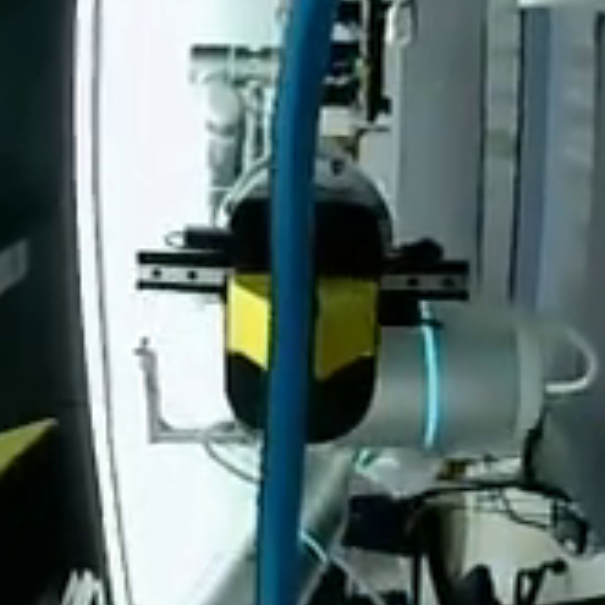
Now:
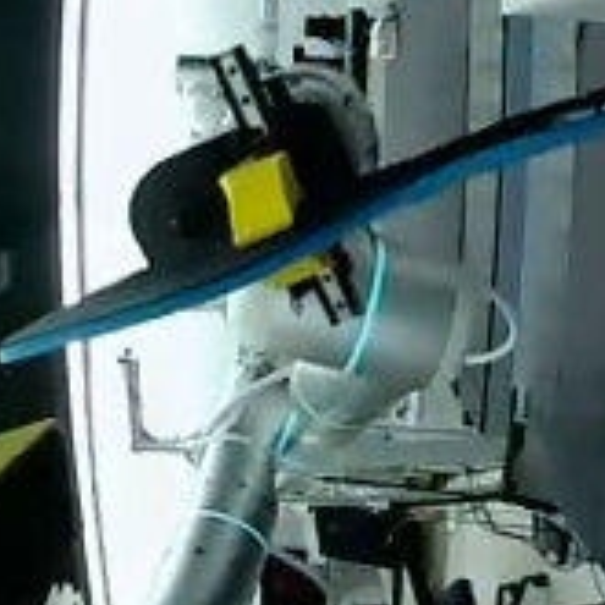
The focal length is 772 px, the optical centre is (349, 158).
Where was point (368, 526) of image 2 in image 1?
[388, 513]
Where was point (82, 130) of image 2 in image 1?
[97, 118]
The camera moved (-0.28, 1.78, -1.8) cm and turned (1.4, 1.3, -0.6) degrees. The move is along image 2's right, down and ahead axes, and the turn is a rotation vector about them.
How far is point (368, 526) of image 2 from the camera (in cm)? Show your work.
Same point in image 1: (388, 513)
Lens distortion: too large to triangulate
Depth by eye ≈ 230.8 cm
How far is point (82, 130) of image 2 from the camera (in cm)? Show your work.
Same point in image 1: (97, 118)
Lens distortion: too large to triangulate
Depth by eye ≈ 490.8 cm
